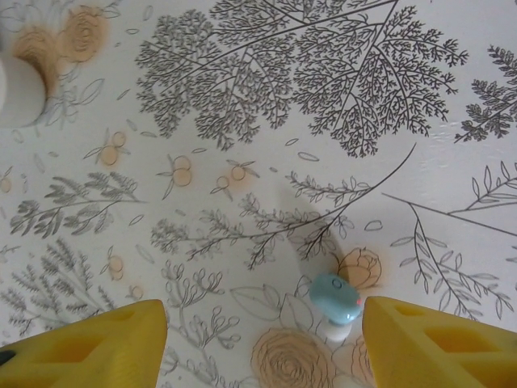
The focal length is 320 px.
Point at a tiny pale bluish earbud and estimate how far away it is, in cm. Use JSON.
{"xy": [338, 301], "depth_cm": 12.1}
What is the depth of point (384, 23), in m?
0.121
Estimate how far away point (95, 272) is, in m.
0.181
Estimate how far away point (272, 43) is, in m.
0.136
